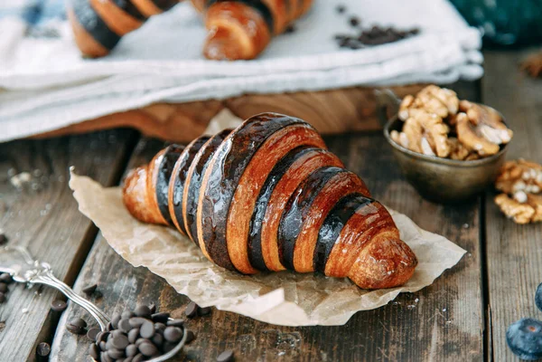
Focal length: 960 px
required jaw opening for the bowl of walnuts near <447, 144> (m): 0.07
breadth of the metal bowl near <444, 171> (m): 0.06
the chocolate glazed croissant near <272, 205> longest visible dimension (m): 0.16
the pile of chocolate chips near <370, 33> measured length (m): 0.06
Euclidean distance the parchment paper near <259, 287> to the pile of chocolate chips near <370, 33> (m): 0.24
